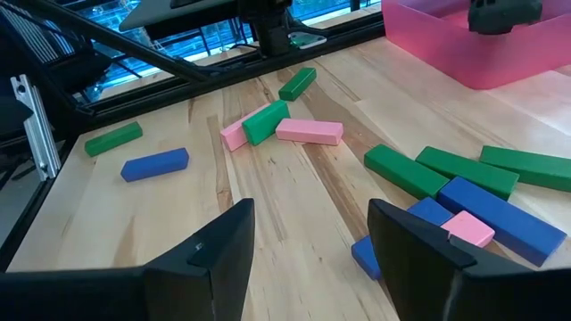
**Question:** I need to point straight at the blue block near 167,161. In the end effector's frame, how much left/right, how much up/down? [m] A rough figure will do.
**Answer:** 0.16 to the left and 0.06 down

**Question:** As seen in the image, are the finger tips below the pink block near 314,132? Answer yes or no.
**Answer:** Yes

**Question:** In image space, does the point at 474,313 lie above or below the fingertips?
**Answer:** Below

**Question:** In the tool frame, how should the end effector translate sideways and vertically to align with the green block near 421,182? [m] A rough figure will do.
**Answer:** 0.10 to the right and 0.04 down

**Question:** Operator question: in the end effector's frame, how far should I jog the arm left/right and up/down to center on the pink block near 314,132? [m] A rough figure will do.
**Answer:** 0.01 to the right and 0.03 down

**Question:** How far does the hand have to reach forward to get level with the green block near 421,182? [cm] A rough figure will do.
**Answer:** 12

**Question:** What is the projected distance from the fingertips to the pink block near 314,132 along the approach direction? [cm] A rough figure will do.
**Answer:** 22

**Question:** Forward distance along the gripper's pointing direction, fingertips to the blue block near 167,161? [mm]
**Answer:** 218

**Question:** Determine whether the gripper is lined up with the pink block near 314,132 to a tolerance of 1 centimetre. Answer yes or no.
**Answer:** No

